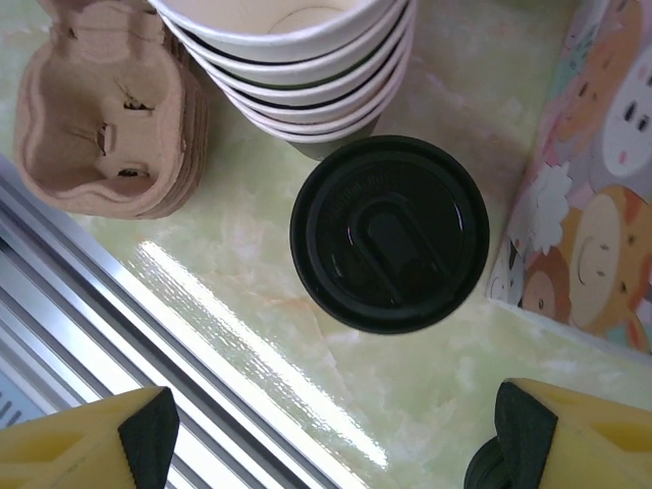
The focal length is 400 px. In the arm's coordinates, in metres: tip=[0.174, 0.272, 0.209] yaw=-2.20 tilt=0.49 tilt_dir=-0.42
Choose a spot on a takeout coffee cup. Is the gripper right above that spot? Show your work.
Takeout coffee cup: pixel (389, 232)
Going straight down, the gripper lands at: (356, 335)
Offset right in the image ≈ 0.016 m
Offset up in the image ≈ 0.045 m
Image right, in the arm's axes = (cos(yaw), sin(yaw)) = (cos(-2.20), sin(-2.20)) = (-0.589, -0.808)
Image up, in the arm's axes = (-sin(yaw), cos(yaw)) = (0.808, -0.589)
Move = offset right × image right + offset up × image up = 0.016 × (-0.589, -0.808) + 0.045 × (0.808, -0.589) = (0.027, -0.039) m
Goal = tip + move = (0.174, 0.272) + (0.027, -0.039) = (0.201, 0.233) m
Length of the move = √(0.027² + (-0.039)²) = 0.047 m
Lined up (within 0.02 m)? 0.047 ≥ 0.02, so no
